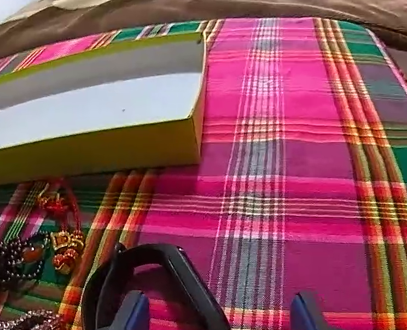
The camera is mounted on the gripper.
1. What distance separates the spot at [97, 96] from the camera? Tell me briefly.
Relative to the camera, the spot at [97, 96] sits at a depth of 29.0 centimetres.
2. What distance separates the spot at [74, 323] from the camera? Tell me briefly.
Relative to the camera, the spot at [74, 323] sits at a depth of 13.3 centimetres.
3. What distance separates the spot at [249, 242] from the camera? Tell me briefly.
Relative to the camera, the spot at [249, 242] sits at a depth of 15.5 centimetres.
